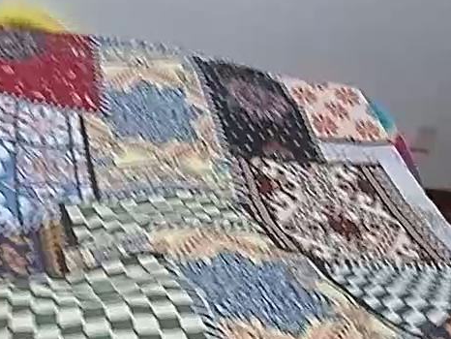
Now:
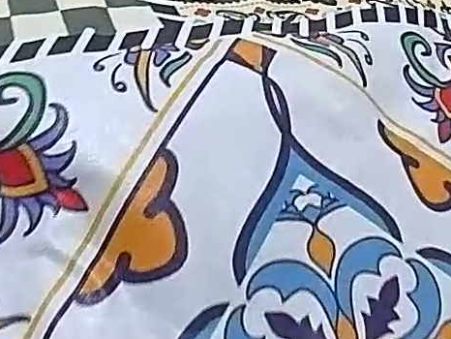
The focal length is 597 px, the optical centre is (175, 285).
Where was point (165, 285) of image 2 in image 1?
out of view
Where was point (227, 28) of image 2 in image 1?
out of view
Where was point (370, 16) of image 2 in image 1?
out of view
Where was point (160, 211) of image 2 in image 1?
out of view
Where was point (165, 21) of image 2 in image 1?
out of view
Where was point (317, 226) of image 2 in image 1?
out of view
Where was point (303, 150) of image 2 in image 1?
out of view
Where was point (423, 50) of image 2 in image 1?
out of view
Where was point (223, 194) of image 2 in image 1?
out of view
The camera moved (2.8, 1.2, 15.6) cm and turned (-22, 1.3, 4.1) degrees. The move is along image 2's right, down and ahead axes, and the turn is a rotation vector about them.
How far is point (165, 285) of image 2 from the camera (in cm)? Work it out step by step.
In image 1: out of view, so can't triangulate
Estimated depth: about 14.1 cm
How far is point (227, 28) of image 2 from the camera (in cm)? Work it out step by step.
In image 1: out of view, so can't triangulate
Estimated depth: about 16.6 cm
